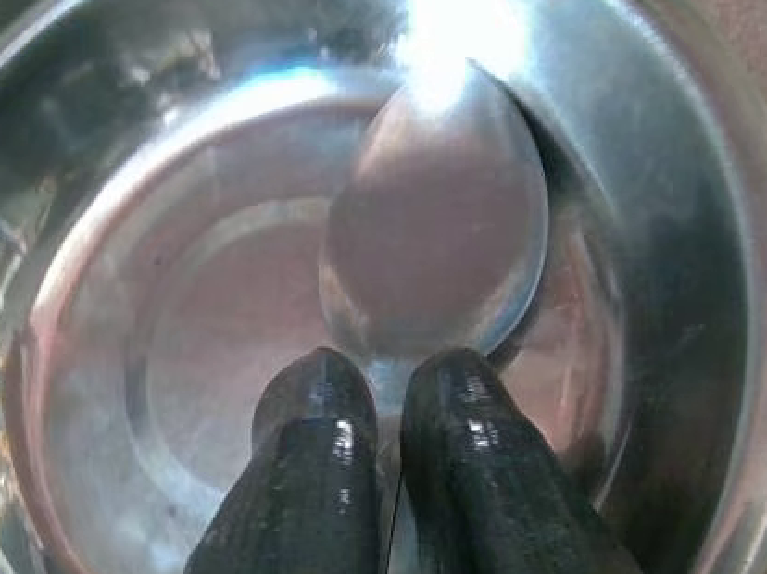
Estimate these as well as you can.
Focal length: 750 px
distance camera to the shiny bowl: 17 cm
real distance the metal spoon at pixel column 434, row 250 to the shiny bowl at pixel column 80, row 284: 8 cm
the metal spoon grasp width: 4 cm
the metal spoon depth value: 13 cm
